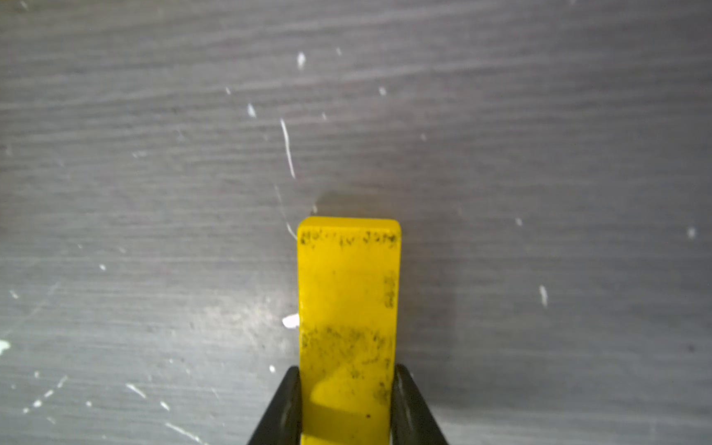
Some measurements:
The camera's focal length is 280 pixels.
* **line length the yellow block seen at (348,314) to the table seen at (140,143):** 9.0 centimetres
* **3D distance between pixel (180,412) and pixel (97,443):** 5.0 centimetres
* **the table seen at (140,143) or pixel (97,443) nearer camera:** The table seen at (140,143)
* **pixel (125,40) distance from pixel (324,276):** 9.6 centimetres
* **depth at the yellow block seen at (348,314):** 8.1 centimetres
